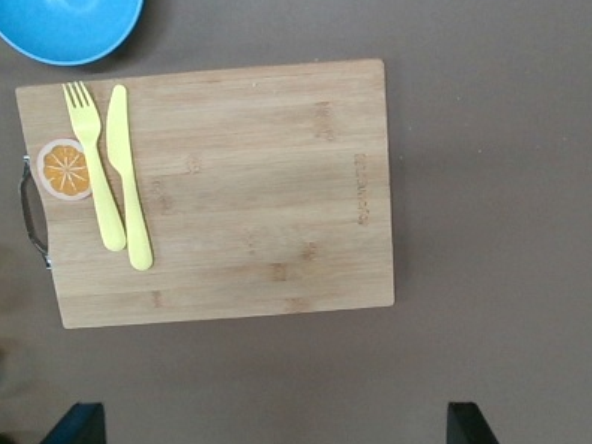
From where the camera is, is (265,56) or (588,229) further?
(588,229)

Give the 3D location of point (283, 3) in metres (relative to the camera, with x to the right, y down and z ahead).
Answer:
(-0.011, -0.193, 0.503)

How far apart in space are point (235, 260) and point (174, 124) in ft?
0.460

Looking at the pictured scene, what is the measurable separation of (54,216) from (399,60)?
351 millimetres

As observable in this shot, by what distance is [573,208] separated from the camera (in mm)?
554

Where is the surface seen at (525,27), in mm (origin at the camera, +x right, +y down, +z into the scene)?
(206, -175, 506)

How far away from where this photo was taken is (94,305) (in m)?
0.575

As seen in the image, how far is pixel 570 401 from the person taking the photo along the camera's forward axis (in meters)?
0.614

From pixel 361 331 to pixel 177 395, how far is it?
20.4 cm

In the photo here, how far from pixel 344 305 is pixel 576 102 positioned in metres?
0.291

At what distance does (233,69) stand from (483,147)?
243mm

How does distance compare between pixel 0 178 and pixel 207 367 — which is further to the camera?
pixel 207 367

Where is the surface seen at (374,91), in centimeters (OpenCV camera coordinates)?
(7.0, -11.7, 51.3)

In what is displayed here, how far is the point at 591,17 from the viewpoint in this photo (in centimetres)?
50.2

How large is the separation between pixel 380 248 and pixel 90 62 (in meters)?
0.317

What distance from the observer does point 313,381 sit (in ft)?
2.000

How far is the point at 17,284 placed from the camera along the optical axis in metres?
0.582

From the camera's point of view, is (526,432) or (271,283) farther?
(526,432)

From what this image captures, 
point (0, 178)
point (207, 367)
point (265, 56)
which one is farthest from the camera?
point (207, 367)

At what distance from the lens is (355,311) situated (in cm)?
58.7

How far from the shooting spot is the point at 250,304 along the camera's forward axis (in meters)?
0.574

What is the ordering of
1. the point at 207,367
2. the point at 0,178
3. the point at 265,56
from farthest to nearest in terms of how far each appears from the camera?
the point at 207,367 > the point at 0,178 > the point at 265,56

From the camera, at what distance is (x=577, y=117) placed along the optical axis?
0.528m
